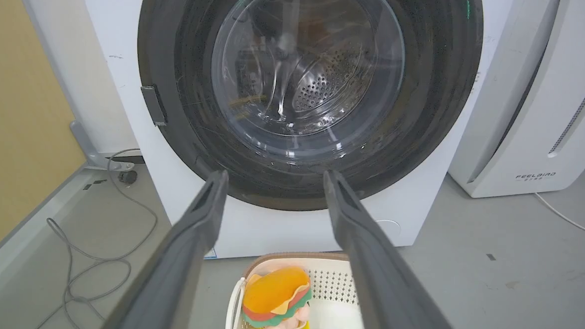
The spot at [538, 79] and the spot at [83, 170]: distance? Answer in cm. Roughly is fine. Tell me briefly. Answer: Estimated: 155 cm.
Out of the spot at [538, 79] and the spot at [50, 115], which is closer in? Tell me briefly. Answer: The spot at [538, 79], it seems.
Is the spot at [36, 291] nearer to the camera than the spot at [284, 139], or the other way round? Tell me briefly. Answer: That's the spot at [284, 139].
Estimate the camera's range to the spot at [83, 170]. Answer in cm. Roughly is fine. Tell me briefly. Answer: The camera is 96 cm from the spot at [83, 170].
How far back from the lens is the spot at [443, 167]? Answer in cm. Roughly is fine. Tell me briefly. Answer: That's 52 cm.
Camera distance of the spot at [323, 293]? Answer in cm. Roughly is fine. Tell me briefly. Answer: About 56 cm from the camera.
